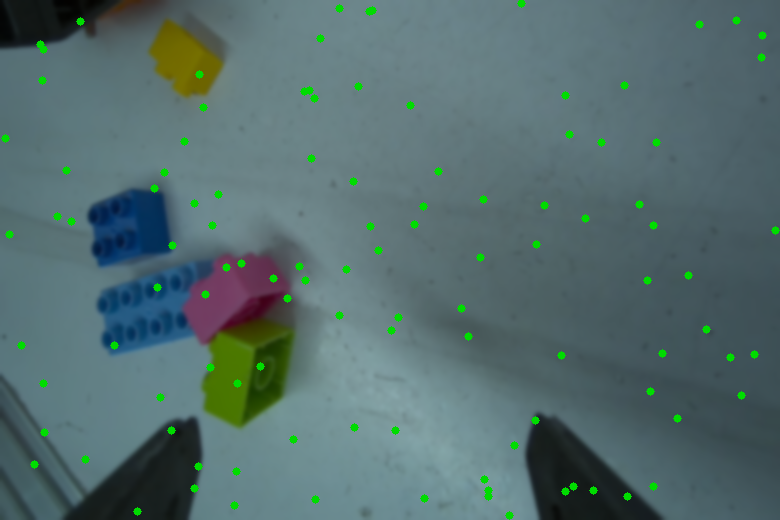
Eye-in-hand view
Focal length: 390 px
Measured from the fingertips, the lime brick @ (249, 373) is 7.3cm away.
